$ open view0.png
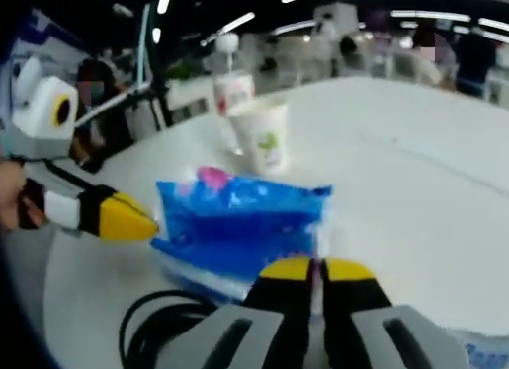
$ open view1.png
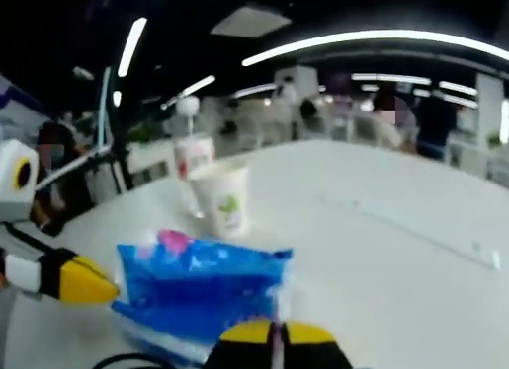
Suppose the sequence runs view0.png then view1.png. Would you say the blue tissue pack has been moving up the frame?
No
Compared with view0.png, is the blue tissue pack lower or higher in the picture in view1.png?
Lower
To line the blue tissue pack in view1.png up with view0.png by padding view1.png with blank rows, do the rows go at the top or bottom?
Bottom
